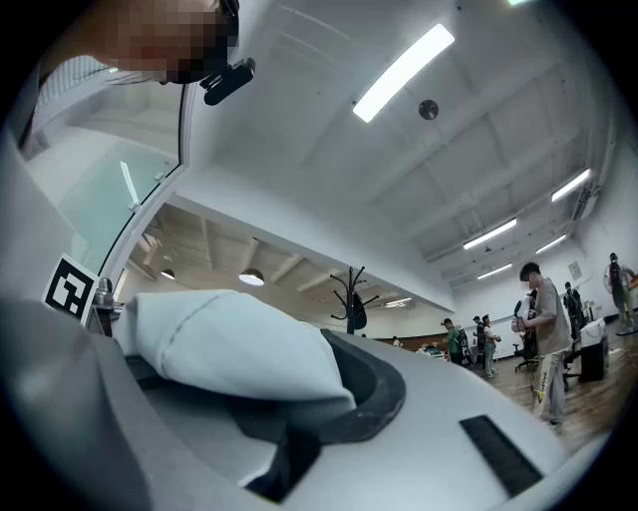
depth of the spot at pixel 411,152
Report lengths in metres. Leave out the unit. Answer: 1.38
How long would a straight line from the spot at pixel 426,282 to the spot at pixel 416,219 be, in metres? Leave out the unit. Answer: 1.26
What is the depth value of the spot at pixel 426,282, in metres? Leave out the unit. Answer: 2.54
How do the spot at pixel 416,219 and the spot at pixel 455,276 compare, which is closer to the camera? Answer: spot at pixel 416,219
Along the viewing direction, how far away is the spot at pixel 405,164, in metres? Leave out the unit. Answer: 1.47
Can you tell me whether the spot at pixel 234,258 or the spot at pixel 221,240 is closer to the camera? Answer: spot at pixel 221,240
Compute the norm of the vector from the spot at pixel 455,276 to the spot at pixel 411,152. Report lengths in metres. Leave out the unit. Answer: 3.20
